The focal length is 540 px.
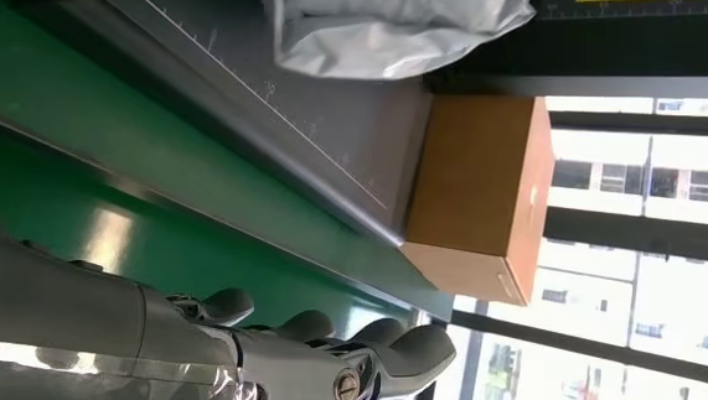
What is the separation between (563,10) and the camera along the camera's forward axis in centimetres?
46.1

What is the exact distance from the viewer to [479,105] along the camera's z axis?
52.4 centimetres

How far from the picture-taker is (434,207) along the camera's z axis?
0.521m

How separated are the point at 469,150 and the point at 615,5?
169 mm

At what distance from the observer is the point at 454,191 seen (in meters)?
0.519

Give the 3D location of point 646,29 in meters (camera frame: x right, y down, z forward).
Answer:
(0.228, -0.134, 0.431)

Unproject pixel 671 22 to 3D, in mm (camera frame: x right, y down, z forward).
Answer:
(243, -136, 424)

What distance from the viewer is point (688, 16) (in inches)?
16.54

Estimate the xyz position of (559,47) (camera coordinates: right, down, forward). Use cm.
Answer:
(17.0, -12.7, 45.5)

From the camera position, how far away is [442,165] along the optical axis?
523 mm

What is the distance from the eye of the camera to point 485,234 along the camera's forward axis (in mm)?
512

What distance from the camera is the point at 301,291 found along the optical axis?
18.25 inches

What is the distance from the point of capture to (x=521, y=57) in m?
0.467
